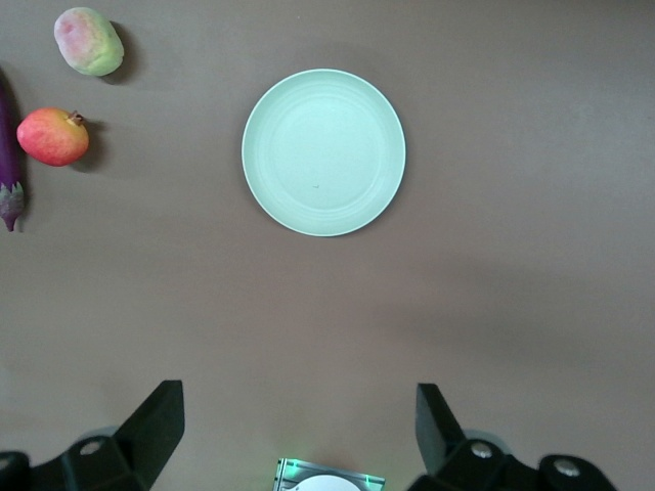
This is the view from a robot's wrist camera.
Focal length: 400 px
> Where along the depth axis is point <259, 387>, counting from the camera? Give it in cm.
67.0 centimetres or so.
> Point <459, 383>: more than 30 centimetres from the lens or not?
yes
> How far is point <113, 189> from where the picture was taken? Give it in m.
Roughly 0.600 metres.
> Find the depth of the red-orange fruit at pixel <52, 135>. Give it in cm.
52.5 centimetres or so.
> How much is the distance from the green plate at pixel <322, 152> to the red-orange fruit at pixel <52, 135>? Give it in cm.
Somewhere around 36.4 centimetres.
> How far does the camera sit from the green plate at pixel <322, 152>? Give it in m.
The camera is 0.566 metres from the green plate at pixel <322, 152>.
